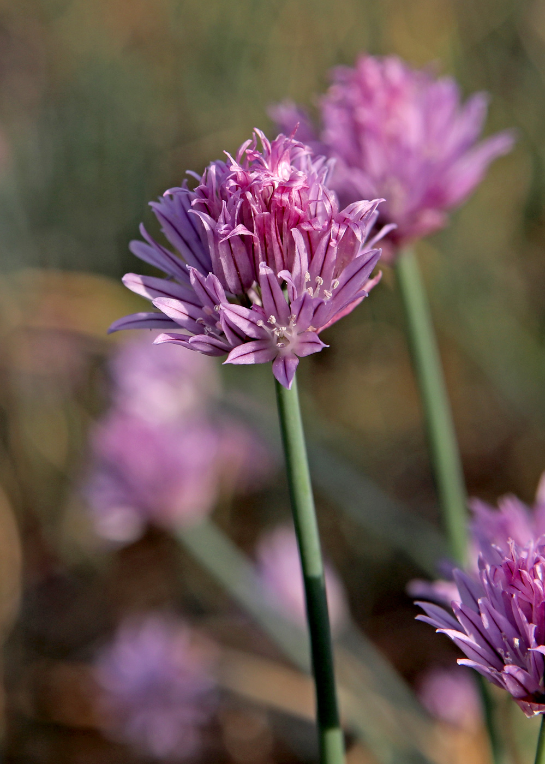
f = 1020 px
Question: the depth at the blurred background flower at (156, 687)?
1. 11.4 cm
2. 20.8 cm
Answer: 2

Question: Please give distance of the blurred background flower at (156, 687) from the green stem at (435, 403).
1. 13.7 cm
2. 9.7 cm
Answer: 2

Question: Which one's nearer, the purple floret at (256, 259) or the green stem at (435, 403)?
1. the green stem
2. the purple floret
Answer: 2

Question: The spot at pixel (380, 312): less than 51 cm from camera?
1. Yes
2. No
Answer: 1

